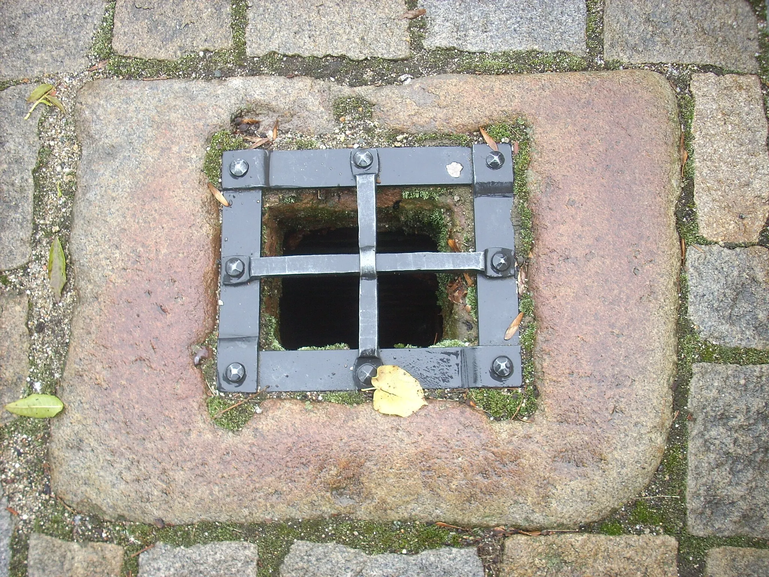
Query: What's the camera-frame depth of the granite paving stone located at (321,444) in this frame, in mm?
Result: 688 millimetres.
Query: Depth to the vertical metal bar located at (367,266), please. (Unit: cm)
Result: 70.1 centimetres.
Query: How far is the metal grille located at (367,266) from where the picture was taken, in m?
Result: 0.701 metres.
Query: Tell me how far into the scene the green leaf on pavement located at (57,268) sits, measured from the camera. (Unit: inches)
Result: 28.5 inches.
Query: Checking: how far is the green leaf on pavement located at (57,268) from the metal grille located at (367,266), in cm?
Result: 30.5 centimetres.
